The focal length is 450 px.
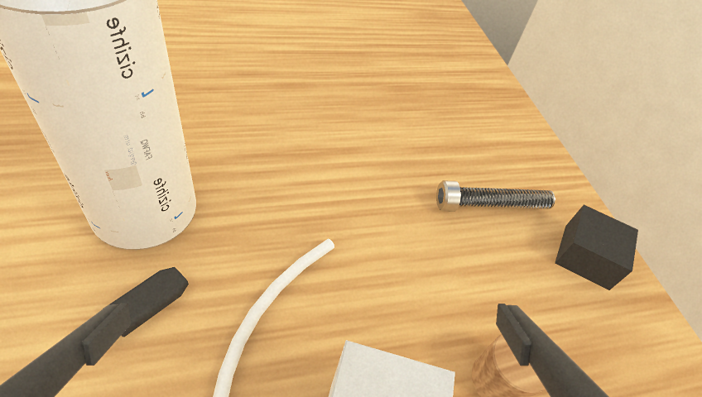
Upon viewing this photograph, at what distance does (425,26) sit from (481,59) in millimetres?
63

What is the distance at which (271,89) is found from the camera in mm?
328

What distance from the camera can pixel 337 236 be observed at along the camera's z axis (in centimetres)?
25.4

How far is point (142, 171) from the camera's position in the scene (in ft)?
0.625

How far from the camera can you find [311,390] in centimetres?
19.9

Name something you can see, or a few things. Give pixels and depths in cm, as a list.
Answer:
- USB stick (152, 296): 20.9 cm
- bolt (490, 197): 27.1 cm
- can (106, 111): 16.2 cm
- cylinder (503, 373): 18.8 cm
- block (598, 247): 24.7 cm

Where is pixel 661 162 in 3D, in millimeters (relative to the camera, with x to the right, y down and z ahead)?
(416, -48, 610)

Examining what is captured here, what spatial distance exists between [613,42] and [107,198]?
0.722 m

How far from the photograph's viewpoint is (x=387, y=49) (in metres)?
0.384

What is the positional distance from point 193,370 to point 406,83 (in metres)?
0.255

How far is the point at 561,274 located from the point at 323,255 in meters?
0.136

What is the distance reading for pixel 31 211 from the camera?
237 millimetres

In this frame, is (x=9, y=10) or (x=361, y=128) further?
(x=361, y=128)

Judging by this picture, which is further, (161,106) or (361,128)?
(361,128)

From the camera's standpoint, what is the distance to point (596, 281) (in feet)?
0.841

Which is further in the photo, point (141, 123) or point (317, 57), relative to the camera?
point (317, 57)

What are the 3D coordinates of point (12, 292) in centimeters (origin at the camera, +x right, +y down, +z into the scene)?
(-15.6, 4.3, 20.9)

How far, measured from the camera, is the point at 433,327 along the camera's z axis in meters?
0.227
